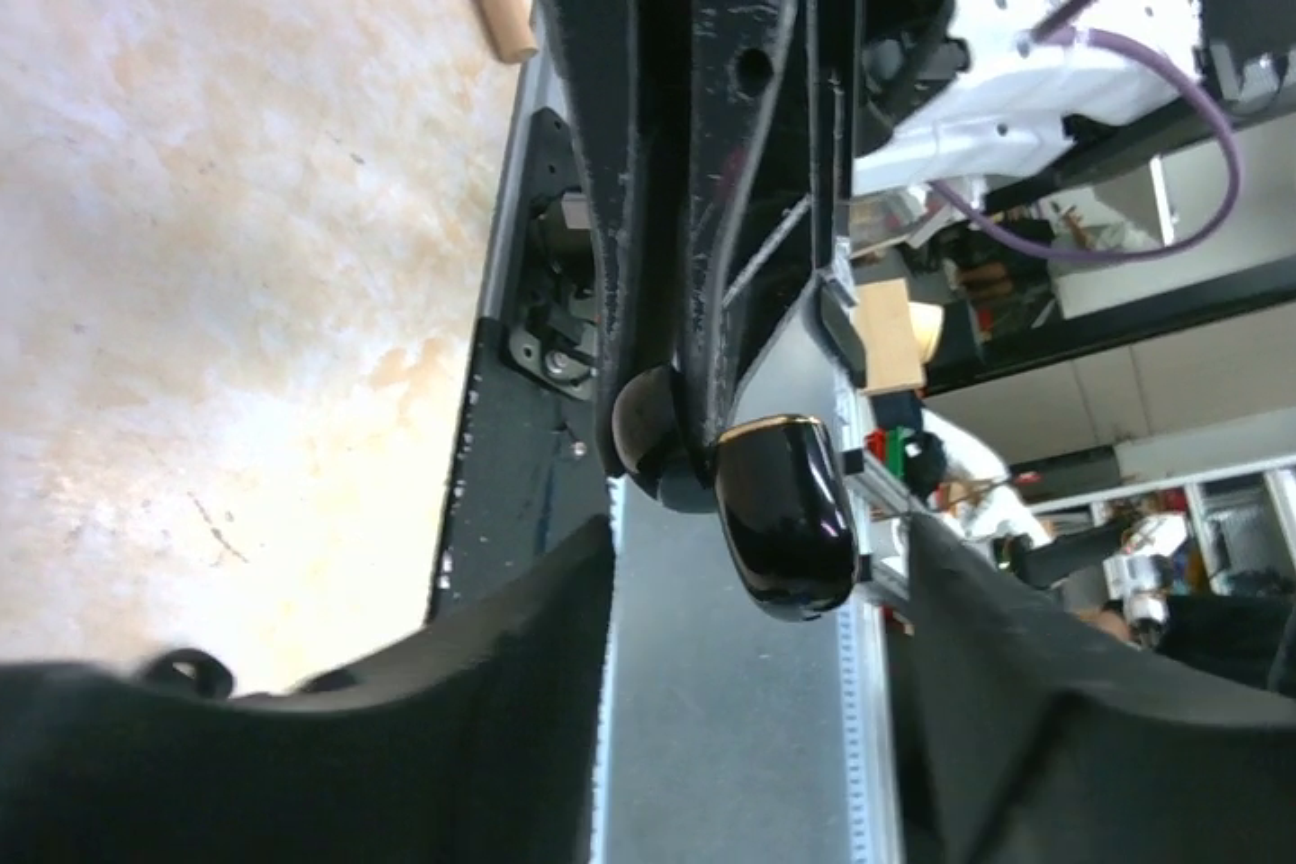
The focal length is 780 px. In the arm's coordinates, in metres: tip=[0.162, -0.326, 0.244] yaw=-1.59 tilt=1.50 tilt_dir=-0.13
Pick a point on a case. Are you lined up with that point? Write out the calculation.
Case: at (787, 522)
Where the gripper would land, going straight down: (160, 692)
Offset right in the image ~ -0.017 m (measured parallel to the ground, though from here the point appears right of the landing spot)
Offset up in the image ~ -0.008 m (measured parallel to the ground, though from here the point appears above the landing spot)
Image right, in the arm's axes = (cos(yaw), sin(yaw)) = (cos(-1.59), sin(-1.59)) = (-0.019, -1.000)
Image up, in the arm's axes = (-sin(yaw), cos(yaw)) = (1.000, -0.019)
Move = offset right * image right + offset up * image up = -0.017 * (-0.019, -1.000) + (-0.008) * (1.000, -0.019) = (-0.008, 0.017) m
Target = tip + move = (0.162, -0.326) + (-0.008, 0.017) = (0.154, -0.309) m
Distance to move = sqrt((-0.008)**2 + 0.017**2) = 0.019 m
Lined up (within 0.02 m)? 0.019 < 0.02, so yes
